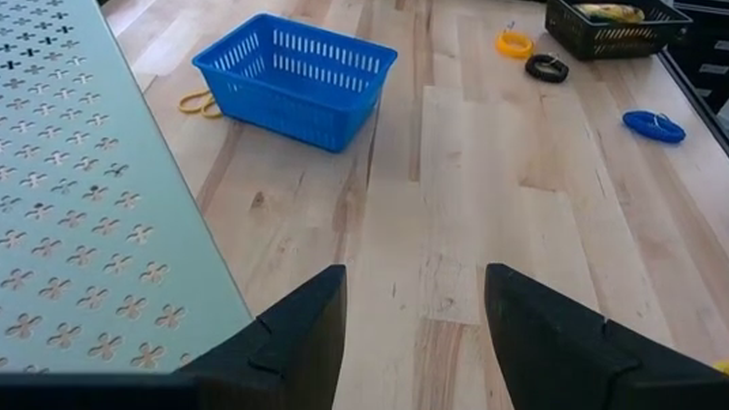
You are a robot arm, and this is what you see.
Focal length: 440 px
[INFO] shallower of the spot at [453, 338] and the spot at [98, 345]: the spot at [98, 345]
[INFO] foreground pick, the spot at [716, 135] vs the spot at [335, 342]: the spot at [335, 342]
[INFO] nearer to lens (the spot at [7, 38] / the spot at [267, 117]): the spot at [7, 38]
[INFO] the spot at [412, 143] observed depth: 40.7 cm
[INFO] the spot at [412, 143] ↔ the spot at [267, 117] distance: 13.2 cm
